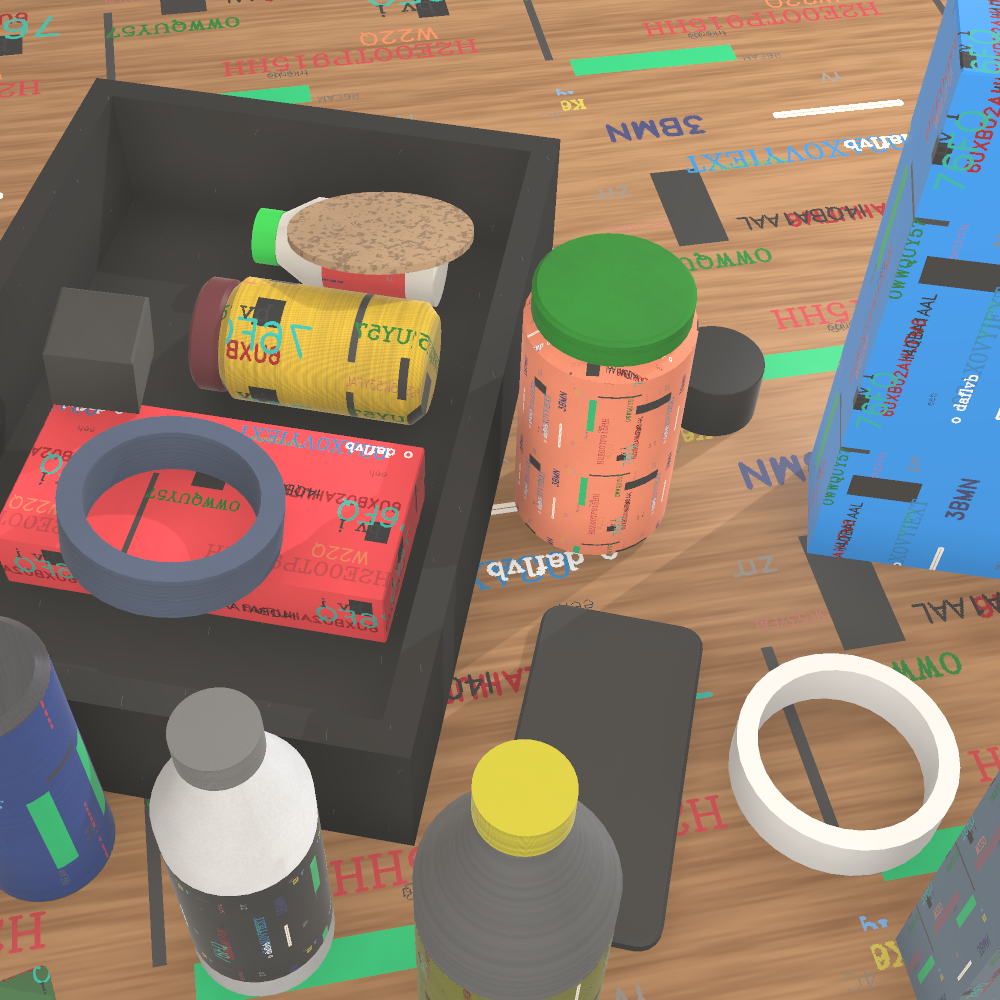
**Question:** How far from the camera would you say the bottle seen at 243,845 is? (in cm)
**Answer:** about 47.2 centimeters

**Question:** Is it the case that the jar seen at 602,391 is closer to the camera than the cylinder seen at 722,382? Answer yes or no.
**Answer:** yes

**Question:** Please determine whether point 135,687 is closer to the camera than point 434,875. Answer yes or no.
**Answer:** no

**Question:** From the camera, how far is point 602,426? (in cm)
**Answer:** about 62.0 centimeters

**Question:** Give me the depth of point 426,150. (in cm)
**Answer:** about 78.4 centimeters

**Question:** Point 377,615: more than 100 centimeters from the lens or not? Answer yes or no.
**Answer:** no

**Question:** Tell me how far into the scene point 52,672 sits, measured from the camera. (in cm)
**Answer:** about 50.5 centimeters

**Question:** Checking: how far is point 54,800 from my camera right now? (in cm)
**Answer:** about 53.1 centimeters

